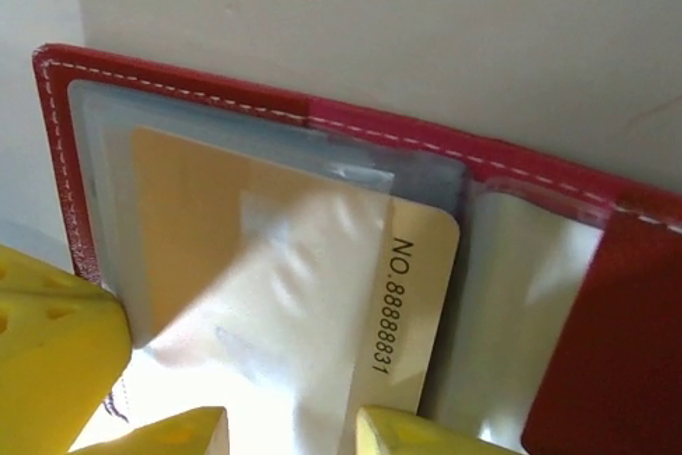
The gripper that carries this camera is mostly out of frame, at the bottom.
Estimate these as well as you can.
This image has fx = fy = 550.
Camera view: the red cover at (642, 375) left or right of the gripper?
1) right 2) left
1)
